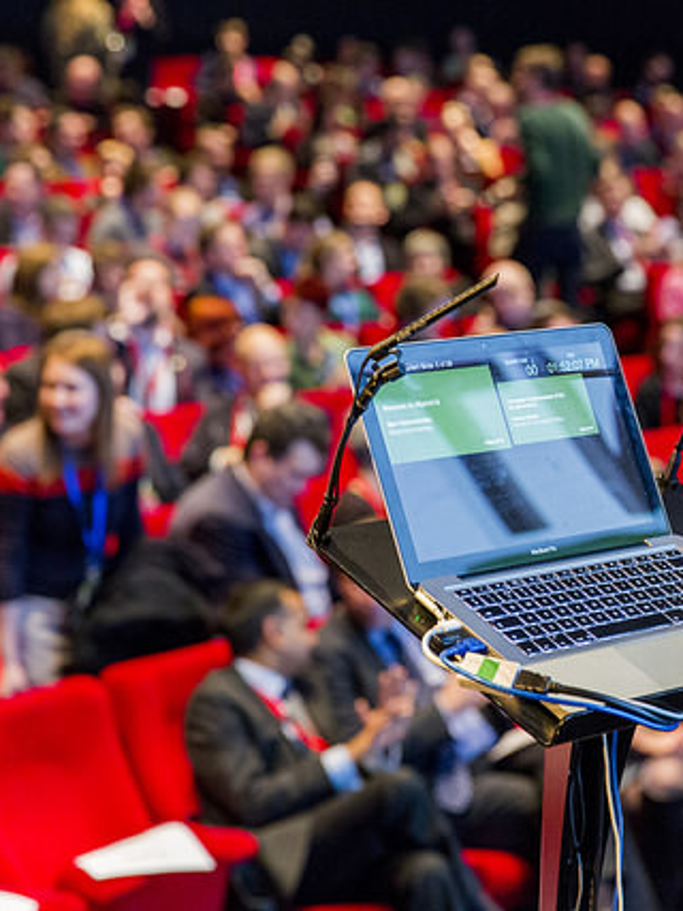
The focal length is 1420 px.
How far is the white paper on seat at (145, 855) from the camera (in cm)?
218.6
